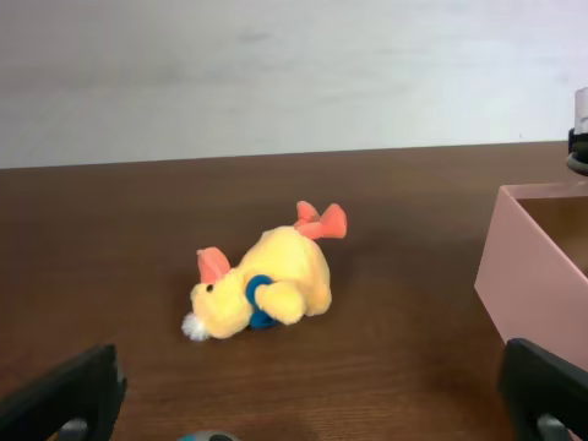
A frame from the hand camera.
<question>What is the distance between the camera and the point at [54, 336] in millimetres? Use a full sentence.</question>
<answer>The depth of the point at [54, 336] is 336 millimetres.</answer>
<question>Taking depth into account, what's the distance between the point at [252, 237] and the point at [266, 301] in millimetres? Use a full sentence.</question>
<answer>The real-world distance between the point at [252, 237] and the point at [266, 301] is approximately 154 millimetres.</answer>
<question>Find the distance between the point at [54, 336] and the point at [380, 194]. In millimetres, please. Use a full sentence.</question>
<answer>distance from the point at [54, 336] to the point at [380, 194] is roughly 373 millimetres</answer>
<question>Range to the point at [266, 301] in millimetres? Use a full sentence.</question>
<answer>The camera is separated from the point at [266, 301] by 294 millimetres.</answer>
